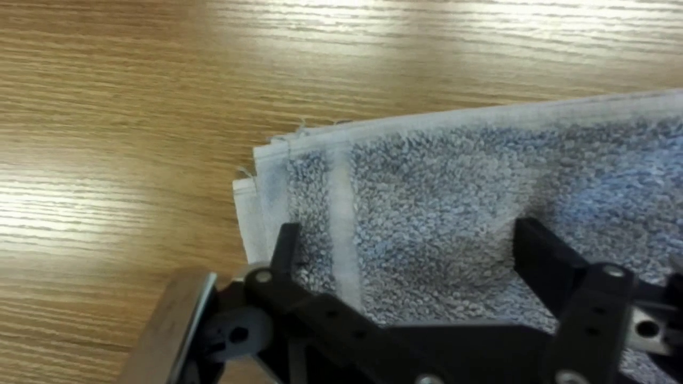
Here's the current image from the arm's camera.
- pixel <495, 352>/pixel <67, 89> closer to camera: pixel <495, 352>
- pixel <495, 352> → pixel <205, 37> length: 6.5 inches
- farther object (pixel <483, 121> | pixel <66, 116>): pixel <66, 116>
- pixel <205, 37> distance from lens: 6.8 inches
- pixel <271, 48> distance from lens: 6.7 inches
